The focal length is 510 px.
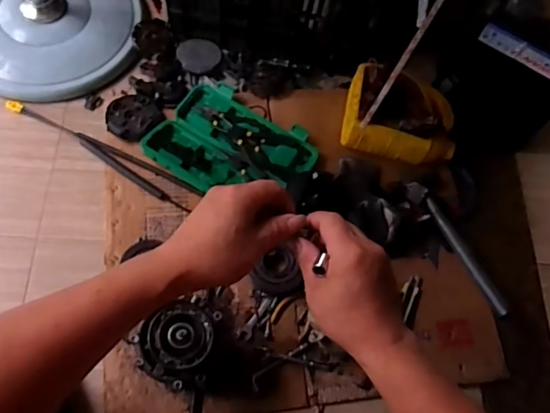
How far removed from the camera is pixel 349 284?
1.353 feet

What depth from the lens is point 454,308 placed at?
3.173 ft

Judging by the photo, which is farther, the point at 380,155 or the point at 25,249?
the point at 380,155

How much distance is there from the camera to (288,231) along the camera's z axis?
1.466 feet

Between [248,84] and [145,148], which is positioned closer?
[145,148]

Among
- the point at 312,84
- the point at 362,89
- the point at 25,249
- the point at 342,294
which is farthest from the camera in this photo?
the point at 312,84

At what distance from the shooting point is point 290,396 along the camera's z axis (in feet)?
2.877

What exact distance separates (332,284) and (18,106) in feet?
2.888

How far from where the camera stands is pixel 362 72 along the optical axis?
3.449 feet

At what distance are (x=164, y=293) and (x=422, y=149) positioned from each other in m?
0.741

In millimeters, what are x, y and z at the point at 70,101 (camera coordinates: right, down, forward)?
(-423, -218, 1069)

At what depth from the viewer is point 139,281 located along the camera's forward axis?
0.385 meters

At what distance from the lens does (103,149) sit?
3.330ft

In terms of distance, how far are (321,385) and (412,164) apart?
0.467m

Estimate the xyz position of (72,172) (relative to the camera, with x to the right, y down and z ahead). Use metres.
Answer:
(-0.392, -0.065, 0.999)

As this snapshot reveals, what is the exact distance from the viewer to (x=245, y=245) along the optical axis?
421 mm

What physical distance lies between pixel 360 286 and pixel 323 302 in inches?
1.42

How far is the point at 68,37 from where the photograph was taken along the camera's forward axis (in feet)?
3.603

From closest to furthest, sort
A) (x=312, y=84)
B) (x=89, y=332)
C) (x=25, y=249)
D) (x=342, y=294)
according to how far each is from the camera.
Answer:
(x=89, y=332)
(x=342, y=294)
(x=25, y=249)
(x=312, y=84)

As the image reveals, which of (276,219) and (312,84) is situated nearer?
(276,219)

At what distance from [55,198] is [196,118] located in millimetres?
313

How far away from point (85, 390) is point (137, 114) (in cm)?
52.7

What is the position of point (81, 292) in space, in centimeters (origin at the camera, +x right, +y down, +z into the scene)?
(-14.2, 6.3, 37.9)
